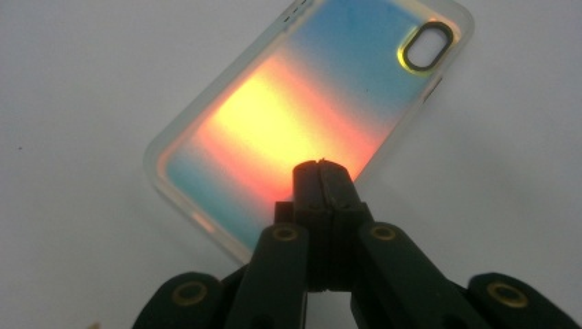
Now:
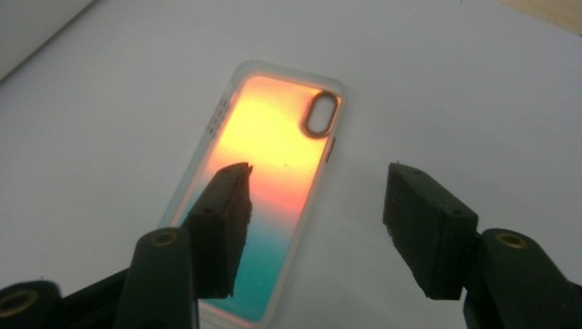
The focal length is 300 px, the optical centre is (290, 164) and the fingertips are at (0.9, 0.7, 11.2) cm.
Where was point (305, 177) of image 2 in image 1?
[392, 111]
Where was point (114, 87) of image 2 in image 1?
out of view
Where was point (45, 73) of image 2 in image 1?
out of view
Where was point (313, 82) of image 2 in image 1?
[427, 6]
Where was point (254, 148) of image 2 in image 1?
[335, 61]
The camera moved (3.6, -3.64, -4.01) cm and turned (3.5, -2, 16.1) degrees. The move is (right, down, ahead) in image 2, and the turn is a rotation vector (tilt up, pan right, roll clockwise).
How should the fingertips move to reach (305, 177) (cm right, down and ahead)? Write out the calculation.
In image 1: (392, 111)
Lens distortion: small
With the camera's turn undone = (392, 111) rotated by (-3.5, 2, -16.1) degrees = (386, 101)
Parallax in x = 386 − 305 = 81 px
Pixels from centre = 386 − 290 = 96 px
Depth = (focal length × move right − pixels from centre × move ahead) ÷ parallax = (300 × 3.6 − 96 × (-4.01)) ÷ 81 = (1080 − (-384.96)) ÷ 81 = 1464.96 ÷ 81 = 18.1 cm
Right of the camera = (x − centre x) × depth ÷ focal length = (305 − 290) × 18.1 ÷ 300 = 0.9 cm
Down from the camera = (y − centre y) × depth ÷ focal length = (177 − 164) × 18.1 ÷ 300 = 0.8 cm
From the fingertips = (right, down, depth) − fingertips = (0.9, 0.8, 18.1) − (0.9, 0.7, 11.2) = (0.0, 0.1, 6.9) cm
Between the fingers? no
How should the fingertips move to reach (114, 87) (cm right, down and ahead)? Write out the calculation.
In image 1: out of view, so can't triangulate
Depth ≈ 21.1 cm
Right of the camera = (x − centre x) × depth ÷ focal length = (114 − 290) × 21.1 ÷ 300 = -12.4 cm
Down from the camera = (y − centre y) × depth ÷ focal length = (87 − 164) × 21.1 ÷ 300 = -5.4 cm
From the fingertips = (right, down, depth) − fingertips = (-12.4, -5.4, 21.1) − (0.9, 0.7, 11.2) = (-13.3, -6.1, 9.9) cm
Between the fingers? no
